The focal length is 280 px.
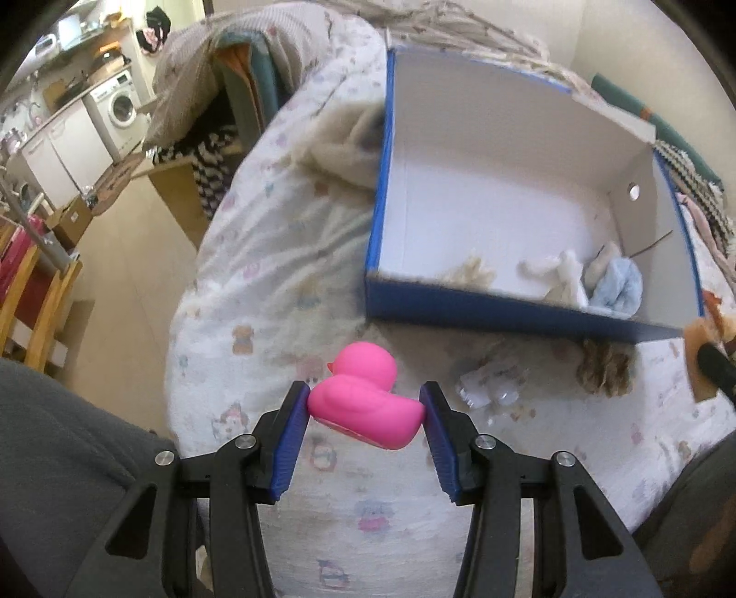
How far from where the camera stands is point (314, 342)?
224 mm

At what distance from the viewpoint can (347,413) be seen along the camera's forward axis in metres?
0.099

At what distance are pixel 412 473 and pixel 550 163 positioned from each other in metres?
0.373

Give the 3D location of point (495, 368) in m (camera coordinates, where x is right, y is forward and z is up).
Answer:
(0.107, 0.212, -0.045)

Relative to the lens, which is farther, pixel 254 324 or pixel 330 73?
pixel 330 73

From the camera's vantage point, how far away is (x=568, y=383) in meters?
0.206

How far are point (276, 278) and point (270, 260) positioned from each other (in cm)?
2.6

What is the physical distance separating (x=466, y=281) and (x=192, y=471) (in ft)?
0.736

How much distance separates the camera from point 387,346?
223 mm

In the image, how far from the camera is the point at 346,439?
0.189m

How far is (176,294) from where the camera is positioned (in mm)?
849

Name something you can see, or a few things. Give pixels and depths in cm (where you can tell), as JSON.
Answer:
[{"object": "blue box", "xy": [506, 318]}, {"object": "pink duck", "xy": [364, 405], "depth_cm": 9.9}]

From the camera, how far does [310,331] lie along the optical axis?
0.748 ft

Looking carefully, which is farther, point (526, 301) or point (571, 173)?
point (571, 173)

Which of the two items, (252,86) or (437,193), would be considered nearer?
(437,193)

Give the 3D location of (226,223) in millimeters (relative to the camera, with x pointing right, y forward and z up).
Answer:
(-153, 274, 99)

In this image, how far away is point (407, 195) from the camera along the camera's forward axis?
27.2 cm

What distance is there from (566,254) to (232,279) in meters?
0.323
